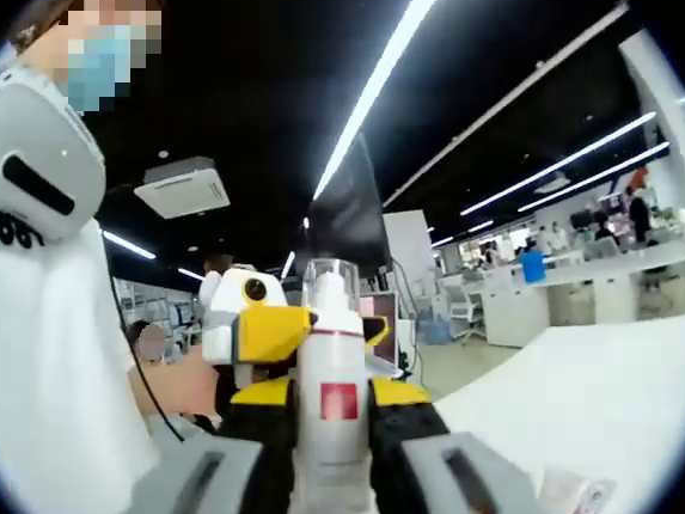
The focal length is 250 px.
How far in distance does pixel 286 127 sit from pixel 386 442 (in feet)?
8.259

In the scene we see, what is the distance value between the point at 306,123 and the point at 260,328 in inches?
96.47

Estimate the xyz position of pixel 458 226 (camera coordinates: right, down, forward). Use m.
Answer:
(2.722, -0.734, 5.430)

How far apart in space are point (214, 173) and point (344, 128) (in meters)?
1.342

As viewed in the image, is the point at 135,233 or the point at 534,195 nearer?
the point at 135,233

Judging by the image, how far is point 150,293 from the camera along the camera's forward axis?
4960 millimetres

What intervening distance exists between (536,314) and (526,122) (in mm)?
2489

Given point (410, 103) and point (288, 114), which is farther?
point (410, 103)

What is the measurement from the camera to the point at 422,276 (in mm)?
4374

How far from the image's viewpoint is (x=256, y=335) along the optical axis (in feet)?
0.345

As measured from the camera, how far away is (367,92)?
1.591m

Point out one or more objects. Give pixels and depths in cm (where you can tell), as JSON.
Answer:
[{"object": "white spray bottle", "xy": [335, 401], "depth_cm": 9.0}, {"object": "white table", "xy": [575, 401]}]

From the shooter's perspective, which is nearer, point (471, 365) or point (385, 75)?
point (385, 75)

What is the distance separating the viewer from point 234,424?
0.060 meters

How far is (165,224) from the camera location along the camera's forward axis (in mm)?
3272

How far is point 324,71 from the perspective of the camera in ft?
5.113

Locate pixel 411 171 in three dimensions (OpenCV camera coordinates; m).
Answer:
(1.094, -1.350, 3.693)

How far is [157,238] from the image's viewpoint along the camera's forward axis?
11.951 ft
